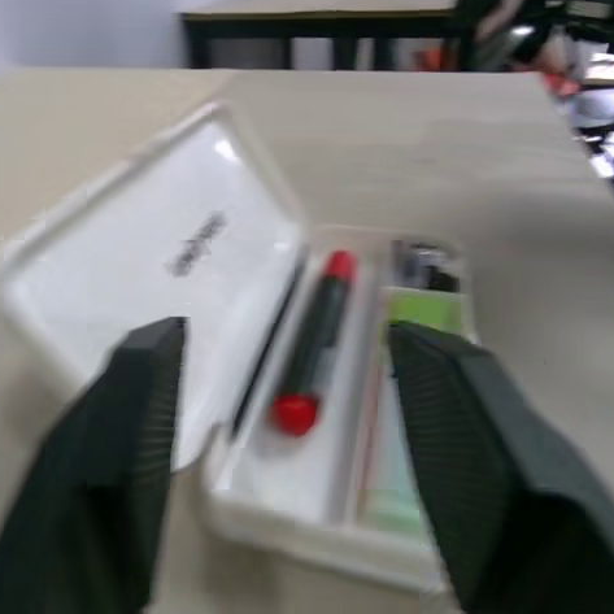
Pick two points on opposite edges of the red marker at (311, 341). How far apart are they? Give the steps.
Physical span ≈ 1.7 cm
Opposite edges: (298, 337), (334, 348)
Span in the image = √((334 - 298)² + (348 - 337)²) = 38 px
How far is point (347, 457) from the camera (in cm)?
19.4
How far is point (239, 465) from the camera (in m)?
0.189
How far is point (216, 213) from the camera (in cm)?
25.5
